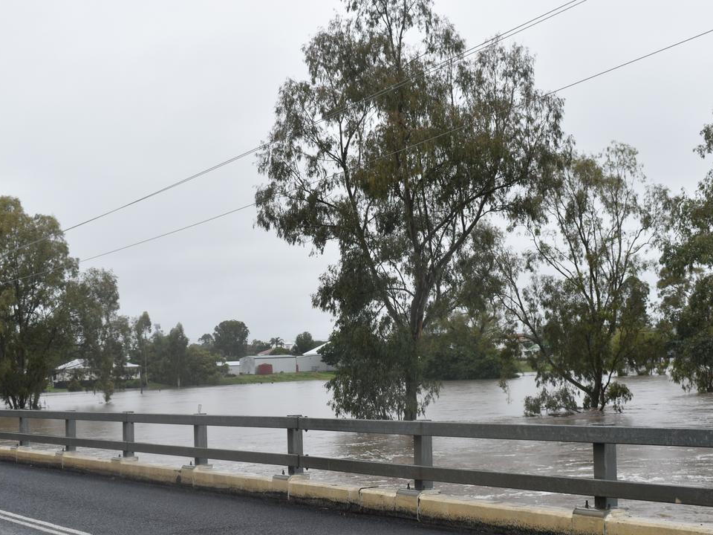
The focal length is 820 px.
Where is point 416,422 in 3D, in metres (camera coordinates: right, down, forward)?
(0.58, 1.50, 7.93)

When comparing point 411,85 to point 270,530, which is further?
point 411,85

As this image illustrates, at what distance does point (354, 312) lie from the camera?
98.0ft

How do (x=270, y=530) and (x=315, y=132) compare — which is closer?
(x=270, y=530)

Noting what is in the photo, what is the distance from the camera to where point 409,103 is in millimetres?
29011

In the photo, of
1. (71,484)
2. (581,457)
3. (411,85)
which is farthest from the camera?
(411,85)

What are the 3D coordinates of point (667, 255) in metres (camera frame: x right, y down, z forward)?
(11.08, -0.41, 28.94)

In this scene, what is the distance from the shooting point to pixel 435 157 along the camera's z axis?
28.8 meters

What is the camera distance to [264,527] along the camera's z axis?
7858 mm

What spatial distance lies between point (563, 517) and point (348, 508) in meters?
2.63

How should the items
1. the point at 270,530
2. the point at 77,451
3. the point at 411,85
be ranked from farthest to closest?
1. the point at 411,85
2. the point at 77,451
3. the point at 270,530

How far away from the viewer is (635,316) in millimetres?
36908

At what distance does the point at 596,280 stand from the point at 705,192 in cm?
1132

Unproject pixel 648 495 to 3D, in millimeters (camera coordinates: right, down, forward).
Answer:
(2230, 1736, 6201)

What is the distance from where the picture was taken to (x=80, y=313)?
53.0m

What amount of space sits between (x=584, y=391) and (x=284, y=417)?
30949 mm

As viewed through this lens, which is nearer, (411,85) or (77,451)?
(77,451)

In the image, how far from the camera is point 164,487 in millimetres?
10865

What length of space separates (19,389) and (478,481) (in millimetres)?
49898

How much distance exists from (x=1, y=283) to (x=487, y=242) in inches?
1274

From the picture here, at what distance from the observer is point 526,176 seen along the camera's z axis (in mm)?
29818

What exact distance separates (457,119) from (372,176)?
12.1 ft

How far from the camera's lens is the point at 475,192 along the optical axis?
97.4 ft
